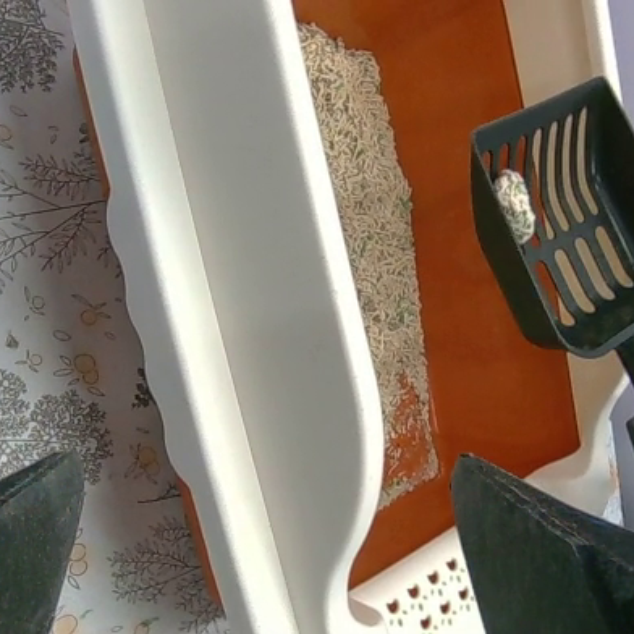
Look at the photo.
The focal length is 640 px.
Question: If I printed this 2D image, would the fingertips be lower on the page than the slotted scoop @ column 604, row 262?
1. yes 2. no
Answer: 1

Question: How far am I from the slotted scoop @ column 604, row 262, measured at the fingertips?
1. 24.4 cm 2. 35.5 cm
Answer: 1

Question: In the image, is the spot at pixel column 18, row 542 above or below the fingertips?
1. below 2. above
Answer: 1

